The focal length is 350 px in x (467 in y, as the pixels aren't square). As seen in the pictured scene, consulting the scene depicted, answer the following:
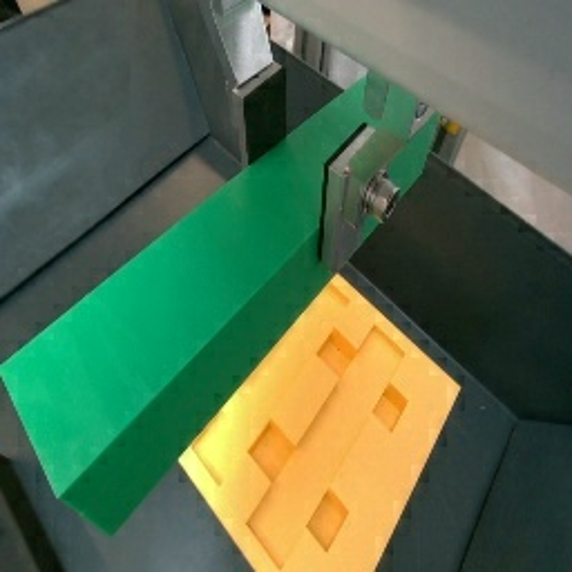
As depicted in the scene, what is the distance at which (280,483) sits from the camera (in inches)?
12.58

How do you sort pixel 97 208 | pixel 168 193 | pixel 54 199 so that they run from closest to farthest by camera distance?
pixel 54 199
pixel 97 208
pixel 168 193

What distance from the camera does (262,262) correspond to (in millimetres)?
115

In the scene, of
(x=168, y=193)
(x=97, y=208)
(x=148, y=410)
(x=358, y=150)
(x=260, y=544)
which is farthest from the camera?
(x=168, y=193)

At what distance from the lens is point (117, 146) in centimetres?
50.3

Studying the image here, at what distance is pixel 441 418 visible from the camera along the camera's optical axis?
341mm

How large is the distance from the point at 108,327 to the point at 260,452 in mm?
270

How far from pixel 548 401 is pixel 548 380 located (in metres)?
0.022

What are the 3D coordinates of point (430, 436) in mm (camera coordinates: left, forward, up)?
(-145, 333, -109)

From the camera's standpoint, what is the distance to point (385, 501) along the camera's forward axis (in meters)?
0.307

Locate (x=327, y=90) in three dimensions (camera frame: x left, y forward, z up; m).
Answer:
(-0.055, 0.398, 0.168)

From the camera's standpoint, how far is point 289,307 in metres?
0.131

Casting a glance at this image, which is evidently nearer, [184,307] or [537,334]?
[184,307]

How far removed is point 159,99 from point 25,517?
43.5 centimetres

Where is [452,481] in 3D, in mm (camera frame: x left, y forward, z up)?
(-184, 369, -157)

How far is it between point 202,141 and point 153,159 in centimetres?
8.8

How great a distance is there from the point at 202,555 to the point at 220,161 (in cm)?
41.4

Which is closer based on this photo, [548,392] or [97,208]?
[548,392]

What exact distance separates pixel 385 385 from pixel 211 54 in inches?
16.05

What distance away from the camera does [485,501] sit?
36.2cm

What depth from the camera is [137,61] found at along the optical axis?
510mm

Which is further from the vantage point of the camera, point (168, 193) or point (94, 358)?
point (168, 193)

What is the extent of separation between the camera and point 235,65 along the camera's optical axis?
126mm
